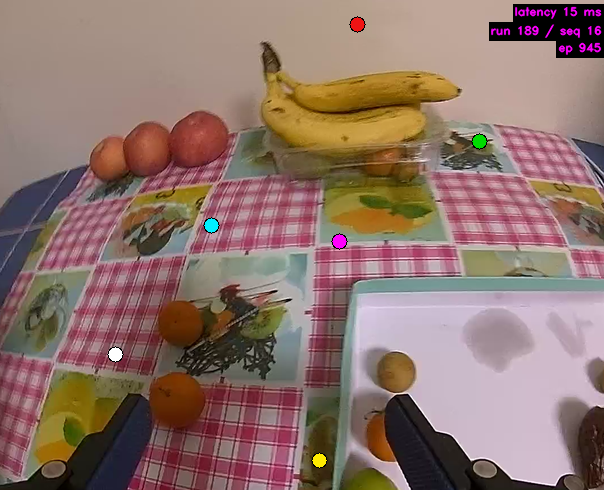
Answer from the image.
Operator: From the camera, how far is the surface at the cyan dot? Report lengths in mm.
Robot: Estimated at 345 mm.
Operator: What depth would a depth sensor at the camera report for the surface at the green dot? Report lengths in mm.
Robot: I'd estimate 399 mm.
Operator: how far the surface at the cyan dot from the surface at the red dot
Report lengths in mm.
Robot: Close to 311 mm.
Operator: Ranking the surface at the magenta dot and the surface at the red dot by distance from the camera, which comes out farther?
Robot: It's the surface at the red dot.
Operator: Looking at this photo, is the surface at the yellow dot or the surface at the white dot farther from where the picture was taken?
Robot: The surface at the white dot is more distant.
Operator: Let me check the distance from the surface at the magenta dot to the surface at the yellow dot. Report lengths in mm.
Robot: I get 178 mm.
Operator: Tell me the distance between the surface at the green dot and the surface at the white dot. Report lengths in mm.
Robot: Around 478 mm.
